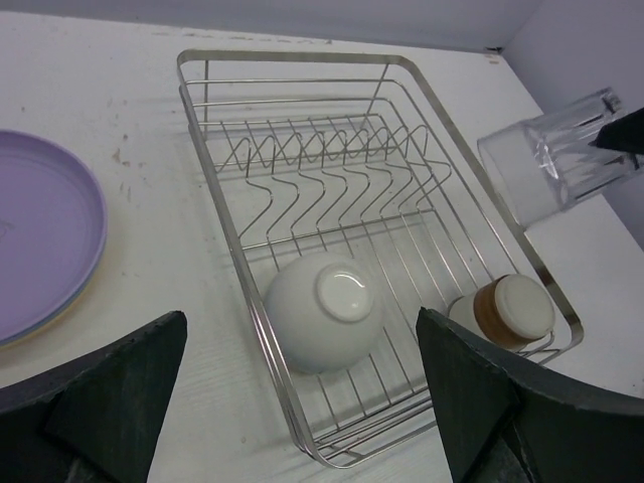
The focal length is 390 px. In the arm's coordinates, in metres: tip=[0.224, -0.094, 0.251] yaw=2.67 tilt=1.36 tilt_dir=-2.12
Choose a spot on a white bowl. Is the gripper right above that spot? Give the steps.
White bowl: pixel (323, 302)
Spot straight below the gripper: (231, 398)
Offset right in the picture ≈ 0.058 m
Offset up in the picture ≈ 0.067 m
Picture right, in the arm's axes = (cos(yaw), sin(yaw)) = (cos(2.67), sin(2.67)) = (-0.891, 0.454)
Picture up, in the arm's axes = (-sin(yaw), cos(yaw)) = (-0.454, -0.891)
Move = offset right · picture right + offset up · picture up = 0.058 · (-0.891, 0.454) + 0.067 · (-0.454, -0.891) = (-0.082, -0.033) m
Goal = tip + move = (0.224, -0.094) + (-0.082, -0.033) = (0.142, -0.127) m
Distance to move = √((-0.082)² + (-0.033)²) = 0.088 m
Lined up (within 0.02 m)? 0.088 ≥ 0.02, so no
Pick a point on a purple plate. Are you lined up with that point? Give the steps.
Purple plate: pixel (52, 201)
Spot straight below the gripper: (231, 398)
Offset right in the picture ≈ -0.181 m
Offset up in the picture ≈ 0.156 m
Picture right, in the arm's axes = (cos(yaw), sin(yaw)) = (cos(2.67), sin(2.67)) = (-0.891, 0.454)
Picture up, in the arm's axes = (-sin(yaw), cos(yaw)) = (-0.454, -0.891)
Move = offset right · picture right + offset up · picture up = -0.181 · (-0.891, 0.454) + 0.156 · (-0.454, -0.891) = (0.090, -0.221) m
Goal = tip + move = (0.224, -0.094) + (0.090, -0.221) = (0.314, -0.315) m
Distance to move = √(0.090² + (-0.221)²) = 0.239 m
Lined up (within 0.02 m)? 0.239 ≥ 0.02, so no
